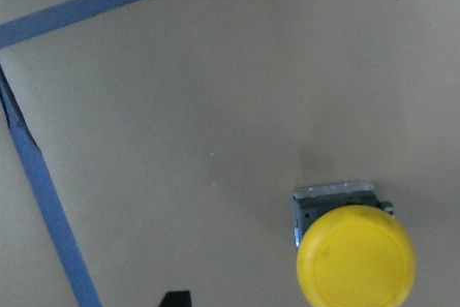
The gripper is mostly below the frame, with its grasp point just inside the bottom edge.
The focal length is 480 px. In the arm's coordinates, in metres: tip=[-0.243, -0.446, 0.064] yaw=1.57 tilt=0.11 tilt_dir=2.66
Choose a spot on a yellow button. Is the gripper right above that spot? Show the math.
Yellow button: pixel (355, 257)
Where the gripper would land: (334, 301)
Error right in the picture ≈ 0.006 m
Error up in the picture ≈ 0.017 m
Picture right, in the arm's axes = (cos(yaw), sin(yaw)) = (cos(1.57), sin(1.57)) = (0.001, 1.000)
Picture up, in the arm's axes = (-sin(yaw), cos(yaw)) = (-1.000, 0.001)
Move = error right * picture right + error up * picture up = 0.006 * (0.001, 1.000) + 0.017 * (-1.000, 0.001) = (-0.017, 0.006) m
Goal = tip + move = (-0.243, -0.446) + (-0.017, 0.006) = (-0.260, -0.440) m
Length of the move = sqrt((-0.017)^2 + 0.006^2) = 0.018 m
Lined up (within 0.02 m)? 0.018 < 0.02, so yes
